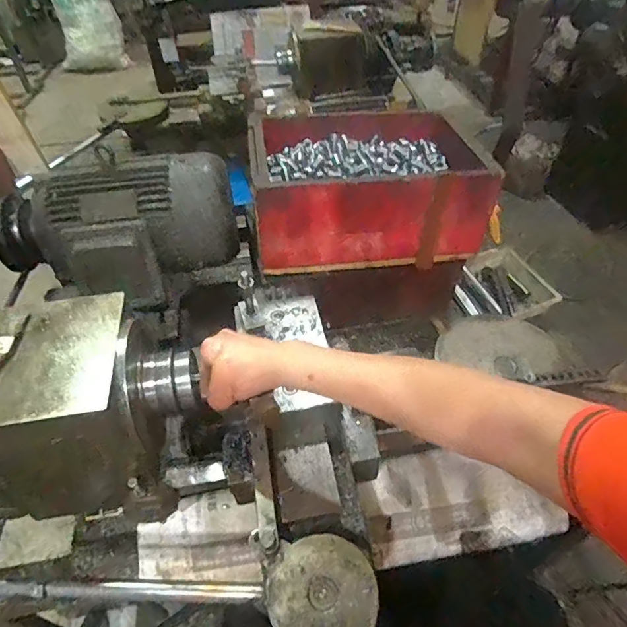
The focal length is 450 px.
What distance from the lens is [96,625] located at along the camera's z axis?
1.894 ft

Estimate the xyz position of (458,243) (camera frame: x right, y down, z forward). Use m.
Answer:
(0.231, -0.112, 0.720)

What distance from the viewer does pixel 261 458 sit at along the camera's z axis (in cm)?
50.3

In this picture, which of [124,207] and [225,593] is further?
[124,207]

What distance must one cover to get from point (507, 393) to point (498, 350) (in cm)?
31.5

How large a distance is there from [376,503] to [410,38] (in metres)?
1.261

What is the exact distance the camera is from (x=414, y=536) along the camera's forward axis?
610 millimetres

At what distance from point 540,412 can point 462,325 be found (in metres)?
0.370

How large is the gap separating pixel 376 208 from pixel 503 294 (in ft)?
1.288

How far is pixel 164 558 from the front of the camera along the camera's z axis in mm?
594

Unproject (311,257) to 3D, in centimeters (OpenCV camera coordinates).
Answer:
(-0.4, -8.7, 69.6)

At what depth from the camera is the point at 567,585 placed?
60.2cm

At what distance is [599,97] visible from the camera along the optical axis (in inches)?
49.61

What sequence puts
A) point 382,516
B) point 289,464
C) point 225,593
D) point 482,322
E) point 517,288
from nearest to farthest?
point 225,593, point 289,464, point 382,516, point 482,322, point 517,288

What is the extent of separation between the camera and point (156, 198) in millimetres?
697

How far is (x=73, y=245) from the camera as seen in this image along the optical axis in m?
0.653

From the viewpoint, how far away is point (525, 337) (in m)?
0.649

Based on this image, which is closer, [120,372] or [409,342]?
[120,372]

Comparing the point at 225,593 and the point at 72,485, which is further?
the point at 72,485

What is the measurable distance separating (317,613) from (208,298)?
2.705 ft

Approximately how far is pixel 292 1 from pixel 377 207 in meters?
2.351

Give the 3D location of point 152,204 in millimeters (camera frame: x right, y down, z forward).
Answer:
(-247, -168, 693)

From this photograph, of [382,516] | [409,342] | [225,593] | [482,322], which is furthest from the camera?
[409,342]
